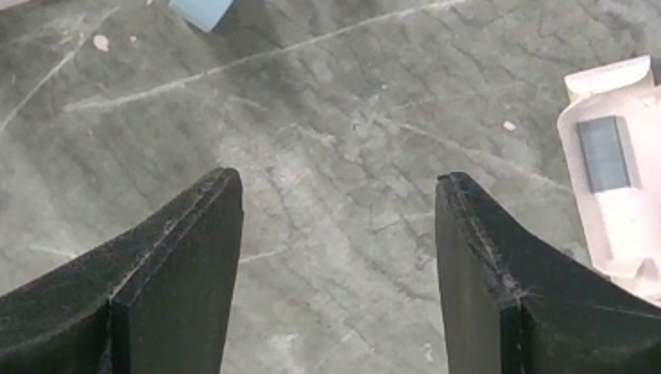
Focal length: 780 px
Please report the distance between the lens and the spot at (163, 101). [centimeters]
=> About 32.0 centimeters.
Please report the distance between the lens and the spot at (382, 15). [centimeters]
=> About 28.8 centimeters.
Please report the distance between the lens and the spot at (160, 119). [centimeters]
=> About 32.1 centimeters.
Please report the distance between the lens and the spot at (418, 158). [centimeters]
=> About 28.9 centimeters.
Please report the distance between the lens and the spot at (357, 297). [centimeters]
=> About 30.1 centimeters.
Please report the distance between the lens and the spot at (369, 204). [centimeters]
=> About 29.6 centimeters.
